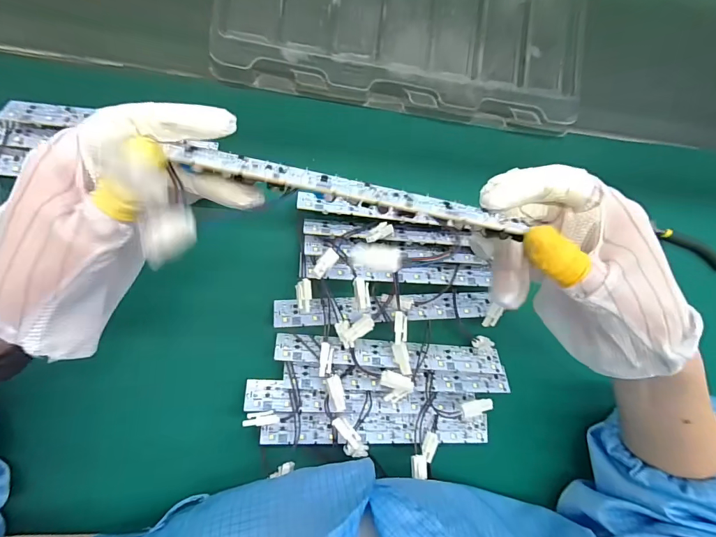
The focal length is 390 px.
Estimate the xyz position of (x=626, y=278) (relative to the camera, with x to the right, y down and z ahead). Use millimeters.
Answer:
(135, 5, 197)

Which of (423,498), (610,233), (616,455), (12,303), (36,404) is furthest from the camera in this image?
(616,455)

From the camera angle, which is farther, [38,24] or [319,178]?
[38,24]

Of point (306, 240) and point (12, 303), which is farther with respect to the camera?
point (306, 240)

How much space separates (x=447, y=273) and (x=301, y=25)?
0.243m

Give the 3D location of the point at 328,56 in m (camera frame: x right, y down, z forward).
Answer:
(-0.024, -0.173, 0.319)

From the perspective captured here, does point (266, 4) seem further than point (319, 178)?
Yes

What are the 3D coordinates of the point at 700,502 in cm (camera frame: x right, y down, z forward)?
(23.1, 15.8, 26.5)

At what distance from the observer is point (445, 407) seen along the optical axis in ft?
1.091

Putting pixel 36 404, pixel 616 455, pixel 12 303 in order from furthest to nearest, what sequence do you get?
pixel 616 455 > pixel 36 404 > pixel 12 303

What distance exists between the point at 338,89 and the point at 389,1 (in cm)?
9.6

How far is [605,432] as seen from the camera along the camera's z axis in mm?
338

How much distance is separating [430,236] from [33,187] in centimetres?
25.9

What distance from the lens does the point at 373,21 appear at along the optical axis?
1.104 ft

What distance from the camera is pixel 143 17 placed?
1.322 ft

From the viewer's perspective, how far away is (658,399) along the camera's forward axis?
25.6 cm

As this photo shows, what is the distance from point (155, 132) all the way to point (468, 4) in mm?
312

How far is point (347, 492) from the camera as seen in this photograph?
242mm

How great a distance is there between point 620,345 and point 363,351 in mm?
180

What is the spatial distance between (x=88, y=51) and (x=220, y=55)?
16.9 cm

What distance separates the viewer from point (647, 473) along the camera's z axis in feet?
0.963

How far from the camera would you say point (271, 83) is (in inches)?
12.60

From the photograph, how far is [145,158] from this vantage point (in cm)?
16.0
